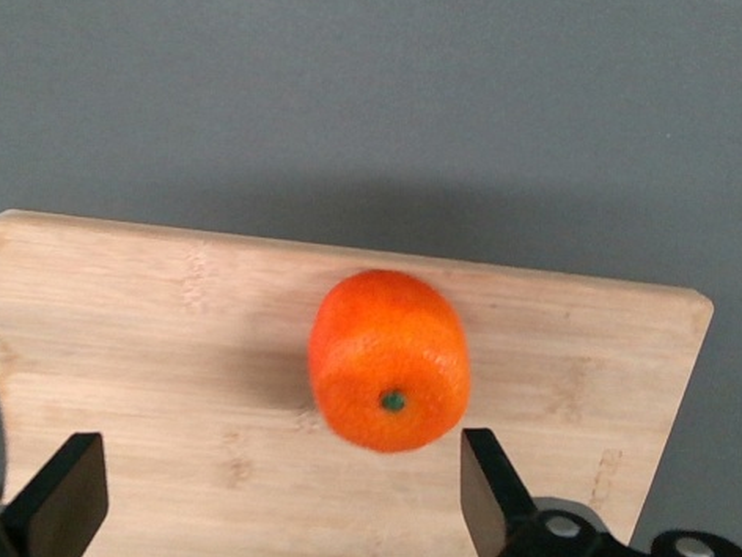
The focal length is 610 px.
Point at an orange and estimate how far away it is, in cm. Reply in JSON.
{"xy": [389, 359], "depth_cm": 22.3}
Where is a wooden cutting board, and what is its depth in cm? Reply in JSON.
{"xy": [164, 376], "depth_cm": 28.7}
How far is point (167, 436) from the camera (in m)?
0.298
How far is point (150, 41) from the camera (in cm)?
25.3
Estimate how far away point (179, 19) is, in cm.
25.1
